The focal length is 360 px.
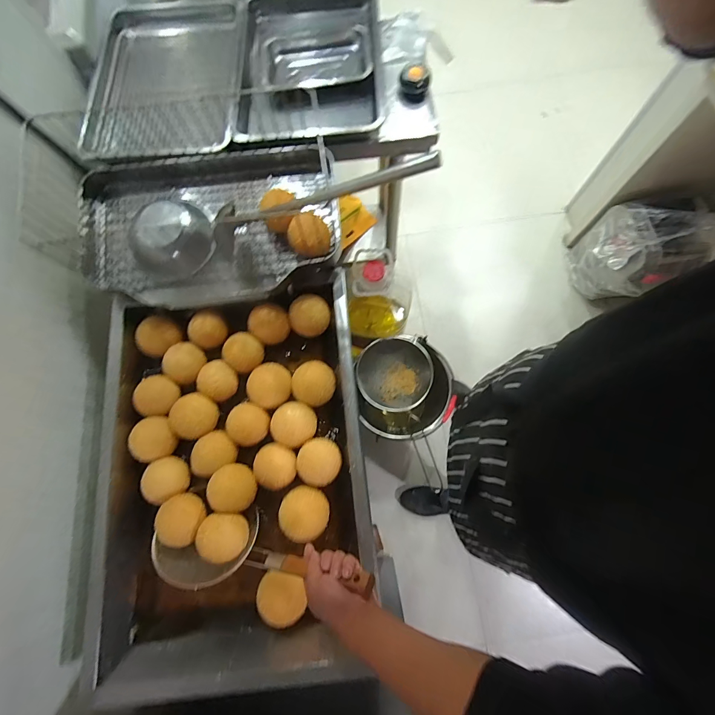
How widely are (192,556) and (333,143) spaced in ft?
2.89

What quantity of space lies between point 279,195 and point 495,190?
138.4 centimetres

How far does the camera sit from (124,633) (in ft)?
2.10

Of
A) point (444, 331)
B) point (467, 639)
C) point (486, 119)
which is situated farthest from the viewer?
point (486, 119)

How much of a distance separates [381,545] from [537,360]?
106.0cm

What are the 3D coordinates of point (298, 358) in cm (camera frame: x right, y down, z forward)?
(-12.9, 0.2, 79.4)

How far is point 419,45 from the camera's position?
2.901ft

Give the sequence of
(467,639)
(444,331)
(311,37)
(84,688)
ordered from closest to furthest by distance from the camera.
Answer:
(84,688) → (311,37) → (467,639) → (444,331)

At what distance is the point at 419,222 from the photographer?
159.8 cm

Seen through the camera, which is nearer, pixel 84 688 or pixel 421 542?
pixel 84 688

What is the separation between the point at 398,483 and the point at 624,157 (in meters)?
1.37

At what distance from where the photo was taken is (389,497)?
1.29m

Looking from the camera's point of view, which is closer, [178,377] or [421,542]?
[178,377]

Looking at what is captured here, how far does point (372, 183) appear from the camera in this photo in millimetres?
506

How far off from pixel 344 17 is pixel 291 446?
3.396 ft

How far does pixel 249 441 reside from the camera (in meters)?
0.68

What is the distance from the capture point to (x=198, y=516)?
2.150 ft

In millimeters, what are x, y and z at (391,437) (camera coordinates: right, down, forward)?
(101, 240, 1096)

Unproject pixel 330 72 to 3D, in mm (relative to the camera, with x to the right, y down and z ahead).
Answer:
(-66, -696, 888)

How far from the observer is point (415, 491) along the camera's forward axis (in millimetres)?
1322

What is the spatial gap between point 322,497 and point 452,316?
109.4 cm

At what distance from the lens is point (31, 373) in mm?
656

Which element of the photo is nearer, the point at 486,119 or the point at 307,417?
the point at 307,417
